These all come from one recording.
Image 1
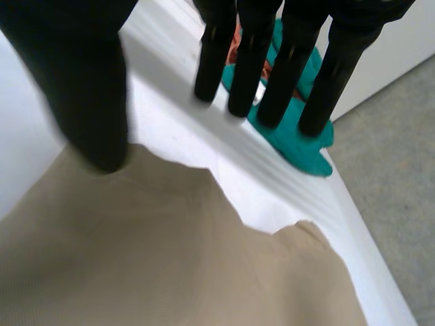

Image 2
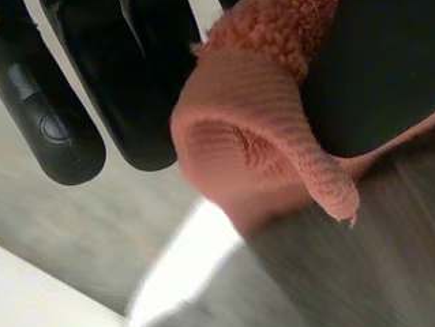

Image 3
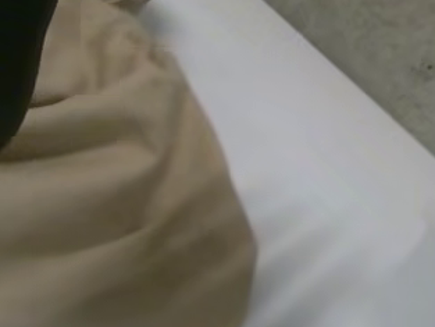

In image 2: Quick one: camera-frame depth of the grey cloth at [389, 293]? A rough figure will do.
25 centimetres

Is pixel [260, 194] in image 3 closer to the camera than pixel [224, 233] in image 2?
yes

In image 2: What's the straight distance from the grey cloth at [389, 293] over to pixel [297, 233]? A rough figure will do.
7 centimetres

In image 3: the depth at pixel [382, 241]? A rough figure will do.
41 centimetres

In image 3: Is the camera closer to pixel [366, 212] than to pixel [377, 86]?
yes

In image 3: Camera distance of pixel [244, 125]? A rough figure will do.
43 centimetres

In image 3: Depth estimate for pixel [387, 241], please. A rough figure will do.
41 centimetres

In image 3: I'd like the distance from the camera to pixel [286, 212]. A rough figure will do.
37 centimetres

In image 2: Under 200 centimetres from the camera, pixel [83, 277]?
yes

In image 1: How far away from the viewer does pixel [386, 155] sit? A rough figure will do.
72 centimetres

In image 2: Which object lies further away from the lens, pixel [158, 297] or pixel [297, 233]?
pixel [158, 297]

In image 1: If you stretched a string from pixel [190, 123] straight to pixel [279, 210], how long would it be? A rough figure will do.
15 centimetres

